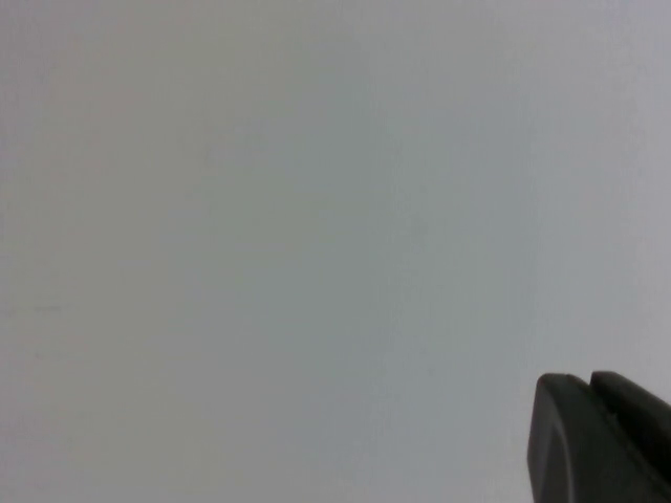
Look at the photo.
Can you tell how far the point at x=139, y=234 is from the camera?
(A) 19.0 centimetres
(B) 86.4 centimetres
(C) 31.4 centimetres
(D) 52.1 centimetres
(D) 52.1 centimetres
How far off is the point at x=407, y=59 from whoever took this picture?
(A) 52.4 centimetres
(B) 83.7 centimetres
(A) 52.4 centimetres
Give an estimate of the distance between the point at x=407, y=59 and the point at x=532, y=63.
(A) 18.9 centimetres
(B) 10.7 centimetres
(B) 10.7 centimetres
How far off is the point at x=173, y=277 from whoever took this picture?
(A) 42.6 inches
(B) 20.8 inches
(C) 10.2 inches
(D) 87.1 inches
(B) 20.8 inches
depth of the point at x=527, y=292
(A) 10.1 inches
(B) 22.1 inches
(B) 22.1 inches
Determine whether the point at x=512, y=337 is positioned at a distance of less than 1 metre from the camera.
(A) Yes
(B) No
(A) Yes
